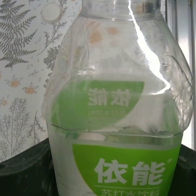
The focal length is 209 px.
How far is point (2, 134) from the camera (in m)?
0.395
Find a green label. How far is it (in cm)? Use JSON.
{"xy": [117, 107], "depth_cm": 6.8}
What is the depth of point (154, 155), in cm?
7.1
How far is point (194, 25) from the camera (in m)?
0.389
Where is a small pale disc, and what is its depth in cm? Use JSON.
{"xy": [51, 11], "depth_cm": 41.9}
